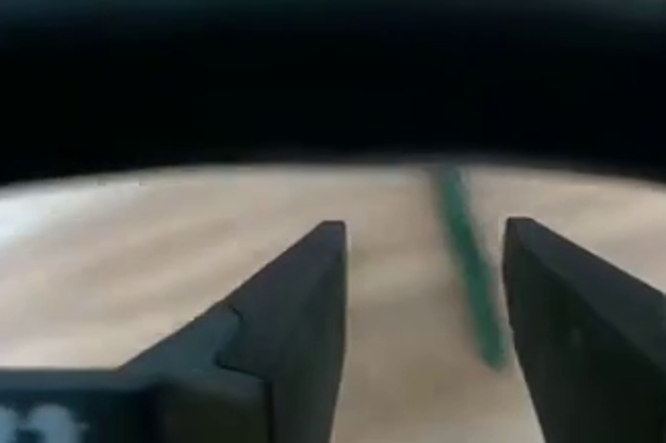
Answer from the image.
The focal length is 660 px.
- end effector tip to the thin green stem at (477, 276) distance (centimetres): 1.5
